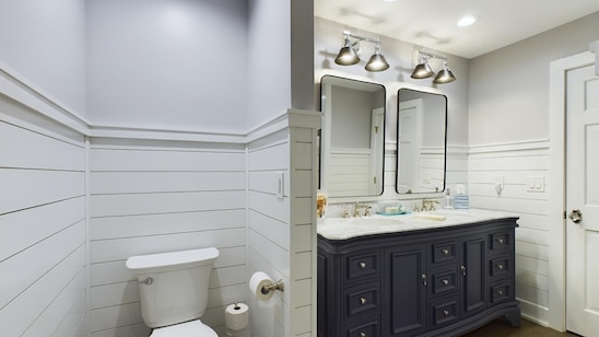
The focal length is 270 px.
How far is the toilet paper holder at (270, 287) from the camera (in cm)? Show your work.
Endpoints: (260, 289), (283, 287)
Actual span ≈ 11.3 cm
Span in pixels = √((283 − 260)² + (289 − 287)²) = 23 px
Depth = focal length × actual span / span in pixels = 270 × 11.3 / 23 = 132.7 cm
